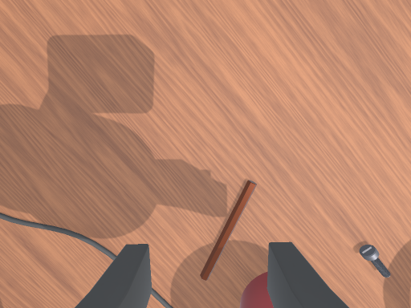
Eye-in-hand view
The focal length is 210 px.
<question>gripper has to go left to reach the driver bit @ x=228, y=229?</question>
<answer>no</answer>
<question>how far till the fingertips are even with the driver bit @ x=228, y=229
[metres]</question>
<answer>0.048 m</answer>
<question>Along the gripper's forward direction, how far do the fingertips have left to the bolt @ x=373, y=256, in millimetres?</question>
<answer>41 mm</answer>
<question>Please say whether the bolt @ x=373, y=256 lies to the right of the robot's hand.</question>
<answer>yes</answer>
